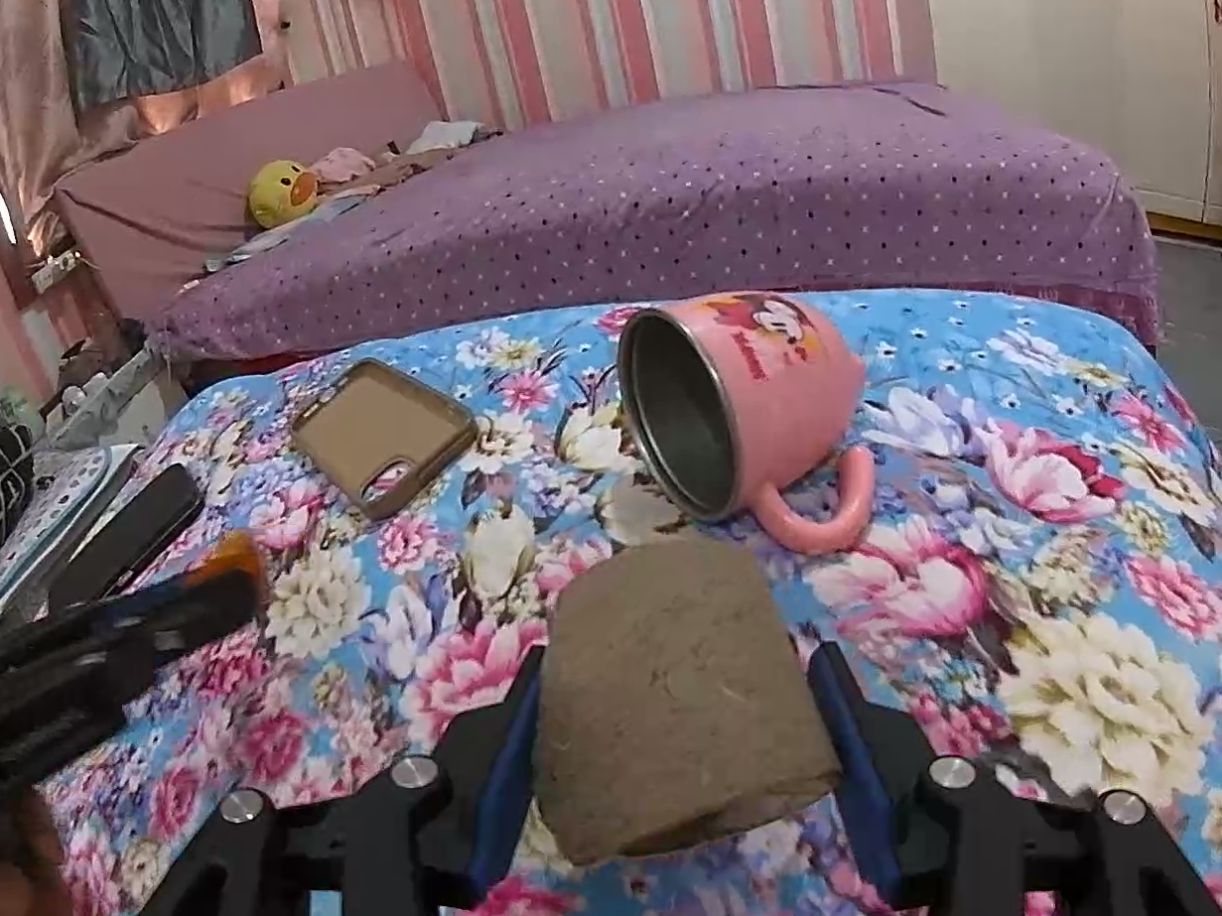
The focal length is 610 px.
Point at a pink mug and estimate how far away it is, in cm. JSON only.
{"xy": [741, 388], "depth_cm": 18.2}
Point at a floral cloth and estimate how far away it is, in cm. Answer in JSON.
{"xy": [1055, 581], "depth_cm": 16.7}
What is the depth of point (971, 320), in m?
0.28
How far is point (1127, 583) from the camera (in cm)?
15.7
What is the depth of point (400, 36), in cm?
213.2
